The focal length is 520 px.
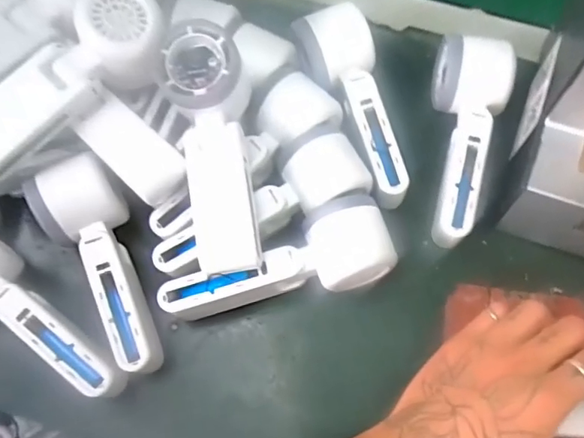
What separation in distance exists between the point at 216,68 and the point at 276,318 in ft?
0.592

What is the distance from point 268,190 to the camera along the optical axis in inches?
14.94

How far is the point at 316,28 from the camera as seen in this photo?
413 millimetres

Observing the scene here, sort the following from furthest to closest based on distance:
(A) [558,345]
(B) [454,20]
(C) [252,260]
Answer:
(B) [454,20], (C) [252,260], (A) [558,345]

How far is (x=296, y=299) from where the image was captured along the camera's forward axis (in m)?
0.396

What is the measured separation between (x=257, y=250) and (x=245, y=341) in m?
0.077

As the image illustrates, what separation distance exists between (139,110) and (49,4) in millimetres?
92

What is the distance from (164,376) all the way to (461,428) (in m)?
0.211

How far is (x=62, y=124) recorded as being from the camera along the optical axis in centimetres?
38.3

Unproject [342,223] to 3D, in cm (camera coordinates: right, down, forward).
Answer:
(3.7, 0.4, 36.8)

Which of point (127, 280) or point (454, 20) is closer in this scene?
point (127, 280)

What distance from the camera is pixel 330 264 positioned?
14.46 inches

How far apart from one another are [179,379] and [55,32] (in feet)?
0.864

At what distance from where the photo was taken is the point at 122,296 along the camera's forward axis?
0.358m

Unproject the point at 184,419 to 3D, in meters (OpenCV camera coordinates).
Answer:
(-0.076, 0.143, 0.362)

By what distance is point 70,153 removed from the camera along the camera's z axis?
1.287ft

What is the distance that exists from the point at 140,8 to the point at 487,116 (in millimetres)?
258

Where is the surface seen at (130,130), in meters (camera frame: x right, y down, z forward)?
(-0.111, -0.060, 0.384)

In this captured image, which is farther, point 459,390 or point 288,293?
point 288,293

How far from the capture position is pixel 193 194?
356mm

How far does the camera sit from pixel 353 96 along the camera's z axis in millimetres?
407

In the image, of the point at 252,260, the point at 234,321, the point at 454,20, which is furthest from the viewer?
the point at 454,20

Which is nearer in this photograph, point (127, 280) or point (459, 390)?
point (459, 390)
